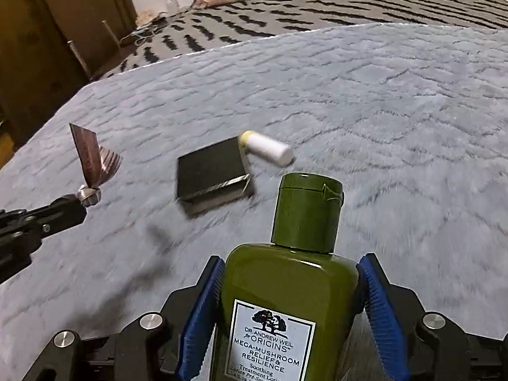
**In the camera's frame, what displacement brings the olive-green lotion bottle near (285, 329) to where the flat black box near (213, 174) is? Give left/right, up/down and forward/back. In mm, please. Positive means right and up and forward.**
(-69, 57, 190)

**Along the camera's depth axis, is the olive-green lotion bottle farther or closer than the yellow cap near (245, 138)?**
closer

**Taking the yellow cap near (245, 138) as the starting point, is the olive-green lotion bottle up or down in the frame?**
down

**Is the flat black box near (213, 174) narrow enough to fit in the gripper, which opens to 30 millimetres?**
no

